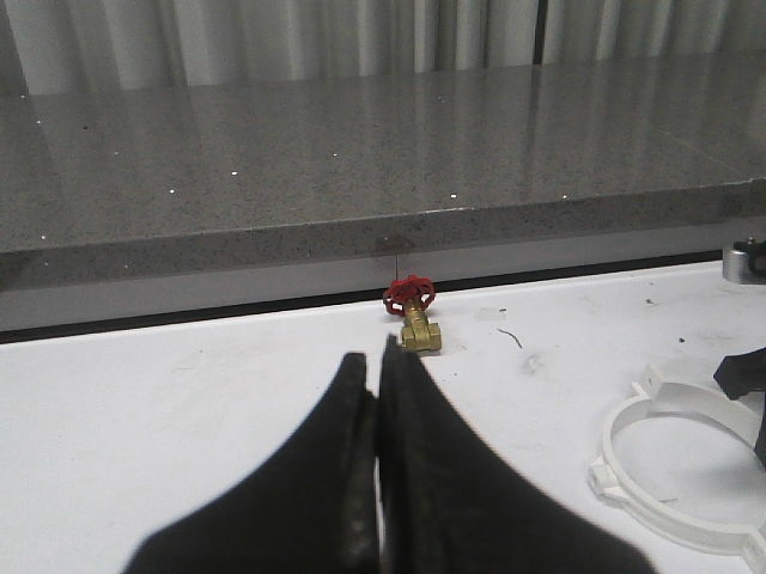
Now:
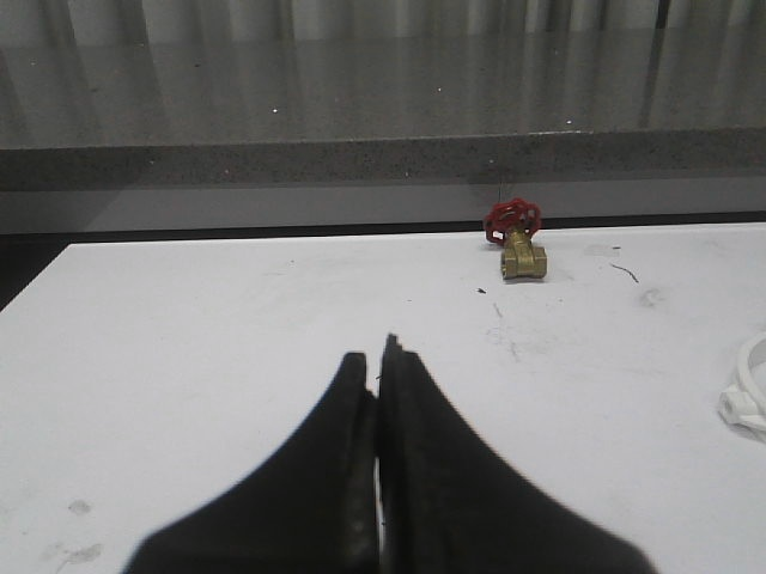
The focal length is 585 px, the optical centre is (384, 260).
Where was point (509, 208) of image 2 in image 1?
[405, 285]
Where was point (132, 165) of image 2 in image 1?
[24, 268]
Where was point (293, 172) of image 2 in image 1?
[195, 262]
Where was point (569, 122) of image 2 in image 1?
[453, 196]
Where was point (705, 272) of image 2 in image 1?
[578, 331]
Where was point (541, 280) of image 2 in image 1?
[438, 352]
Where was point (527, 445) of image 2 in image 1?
hidden
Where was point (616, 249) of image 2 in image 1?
[503, 311]
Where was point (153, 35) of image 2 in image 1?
[35, 88]
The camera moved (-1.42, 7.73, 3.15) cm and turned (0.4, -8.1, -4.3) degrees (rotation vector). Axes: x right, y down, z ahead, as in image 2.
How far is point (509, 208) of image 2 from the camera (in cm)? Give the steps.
Match in image 1: (405, 285)
Lens distortion: small
Without the rotation = (405, 285) rotated by (-0.4, 8.1, 4.3) degrees = (487, 294)
Parallax in y = 294 - 208 = 86 px
Pixels from centre = 294 - 260 = 34 px
Depth = (focal length × move down - pixels from centre × move ahead) / parallax = (585 × 7.73 - 34 × 3.15) / 86 = (4522.05 - 107.1) / 86 = 4414.95 / 86 = 51.3 cm
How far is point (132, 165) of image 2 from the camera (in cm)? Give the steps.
Match in image 1: (24, 268)
Lens distortion: small
Without the rotation = (24, 268) rotated by (-0.4, 8.1, 4.3) degrees = (130, 249)
Parallax in y = 249 - 165 = 84 px
Pixels from centre = 249 - 260 = -11 px
Depth = (focal length × move down - pixels from centre × move ahead) / parallax = (585 × 7.73 - (-11) × 3.15) / 84 = (4522.05 - (-34.65)) / 84 = 4556.7 / 84 = 54.2 cm
